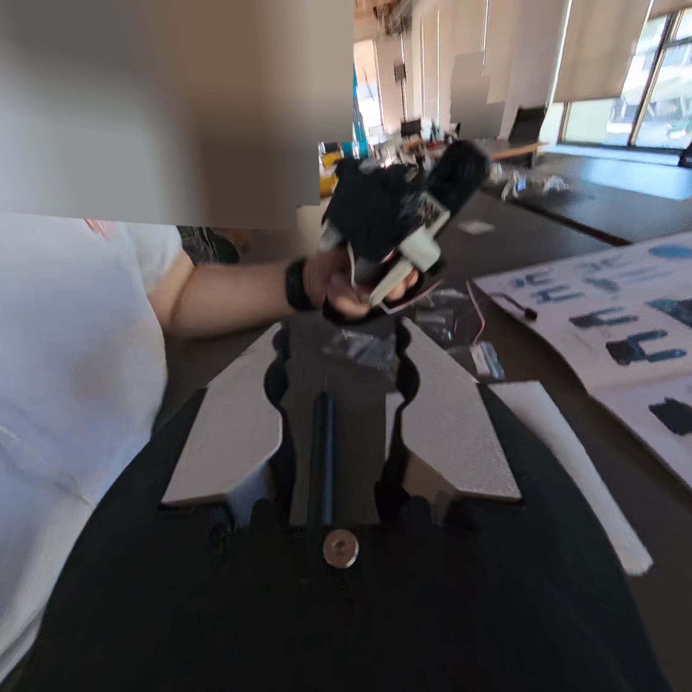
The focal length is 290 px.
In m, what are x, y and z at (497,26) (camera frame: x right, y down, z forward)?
(2.317, -4.868, 4.429)

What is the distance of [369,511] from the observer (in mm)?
184

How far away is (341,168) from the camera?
0.15m

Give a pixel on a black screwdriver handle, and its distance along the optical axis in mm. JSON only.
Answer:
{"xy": [324, 457], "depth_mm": 215}

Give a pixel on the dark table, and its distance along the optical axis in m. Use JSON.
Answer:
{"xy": [524, 374], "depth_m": 0.244}

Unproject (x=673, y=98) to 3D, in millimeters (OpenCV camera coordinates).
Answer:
(3270, -2472, 2896)

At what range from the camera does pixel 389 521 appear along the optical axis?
0.576ft

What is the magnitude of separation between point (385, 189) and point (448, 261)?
0.33 metres

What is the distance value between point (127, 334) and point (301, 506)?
0.20m

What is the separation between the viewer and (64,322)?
18.7cm

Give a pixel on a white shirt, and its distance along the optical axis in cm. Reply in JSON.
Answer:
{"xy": [75, 337], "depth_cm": 19.2}

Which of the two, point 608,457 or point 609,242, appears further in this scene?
point 609,242

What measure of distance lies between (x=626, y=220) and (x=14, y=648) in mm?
741

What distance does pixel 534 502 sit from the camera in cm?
6.0

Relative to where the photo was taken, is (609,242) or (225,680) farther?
(609,242)

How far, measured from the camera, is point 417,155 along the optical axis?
3.92 meters

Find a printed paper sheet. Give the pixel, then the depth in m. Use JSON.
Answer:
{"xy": [599, 318], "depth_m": 0.265}

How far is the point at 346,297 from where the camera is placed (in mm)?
266

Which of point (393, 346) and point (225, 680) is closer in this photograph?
point (225, 680)

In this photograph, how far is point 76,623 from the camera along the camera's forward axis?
45 mm

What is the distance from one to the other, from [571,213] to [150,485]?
65.2 centimetres
